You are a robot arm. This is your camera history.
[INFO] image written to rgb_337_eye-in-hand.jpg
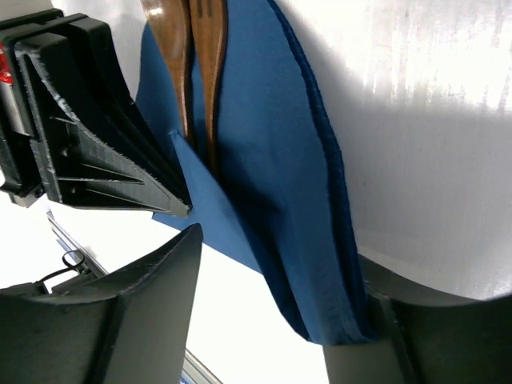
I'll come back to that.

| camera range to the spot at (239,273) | 228 millimeters |
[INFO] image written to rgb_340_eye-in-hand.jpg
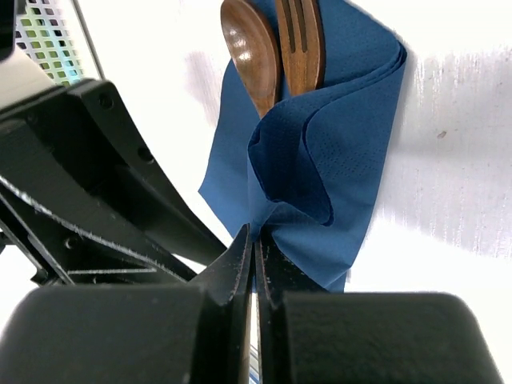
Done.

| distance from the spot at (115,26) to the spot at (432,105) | 308 millimeters |
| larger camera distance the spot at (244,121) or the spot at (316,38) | the spot at (244,121) |
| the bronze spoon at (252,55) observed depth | 161 millimeters |
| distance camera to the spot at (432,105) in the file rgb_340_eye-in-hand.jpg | 116 millimeters |
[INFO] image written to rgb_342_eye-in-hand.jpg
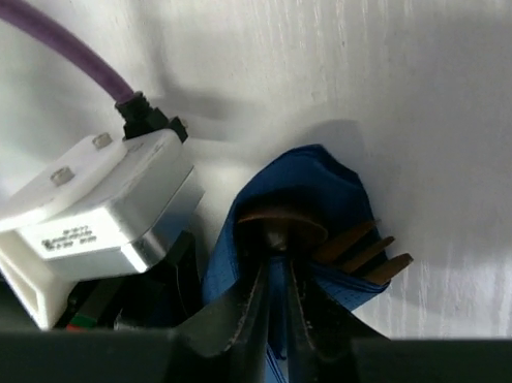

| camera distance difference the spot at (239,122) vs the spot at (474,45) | 56 millimeters |
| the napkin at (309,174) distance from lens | 120 millimeters |
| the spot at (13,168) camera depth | 331 millimeters |
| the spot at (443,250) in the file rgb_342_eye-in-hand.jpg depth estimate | 109 millimeters |
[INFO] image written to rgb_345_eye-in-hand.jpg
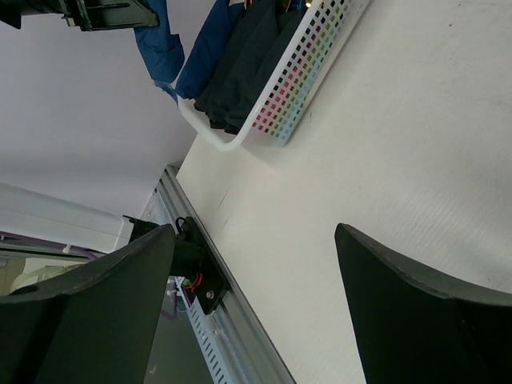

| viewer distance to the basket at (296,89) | 406 millimeters |
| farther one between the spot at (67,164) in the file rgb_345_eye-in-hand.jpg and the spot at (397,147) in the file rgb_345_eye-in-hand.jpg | the spot at (67,164) in the file rgb_345_eye-in-hand.jpg |
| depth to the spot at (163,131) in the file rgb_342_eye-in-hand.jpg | 121 millimeters |
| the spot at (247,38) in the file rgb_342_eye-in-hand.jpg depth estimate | 118 millimeters |
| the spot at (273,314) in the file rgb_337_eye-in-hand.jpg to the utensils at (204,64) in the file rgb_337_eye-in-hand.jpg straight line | 166 millimeters |
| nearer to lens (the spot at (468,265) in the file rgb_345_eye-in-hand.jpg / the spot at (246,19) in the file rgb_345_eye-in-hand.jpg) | the spot at (468,265) in the file rgb_345_eye-in-hand.jpg |
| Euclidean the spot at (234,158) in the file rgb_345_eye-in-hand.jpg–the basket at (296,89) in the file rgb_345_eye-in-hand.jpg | 201 millimeters |
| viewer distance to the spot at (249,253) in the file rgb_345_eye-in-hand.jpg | 475 millimeters |
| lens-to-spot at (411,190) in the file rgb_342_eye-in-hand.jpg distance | 106 millimeters |
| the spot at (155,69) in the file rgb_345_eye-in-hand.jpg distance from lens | 392 millimeters |
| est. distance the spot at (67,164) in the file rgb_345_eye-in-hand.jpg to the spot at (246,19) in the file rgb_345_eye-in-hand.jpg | 489 millimeters |
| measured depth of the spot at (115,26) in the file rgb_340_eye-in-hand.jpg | 302 millimeters |
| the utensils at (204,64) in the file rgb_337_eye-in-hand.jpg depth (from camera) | 156 millimeters |
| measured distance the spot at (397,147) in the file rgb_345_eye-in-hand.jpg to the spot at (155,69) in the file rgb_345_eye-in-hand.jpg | 305 millimeters |
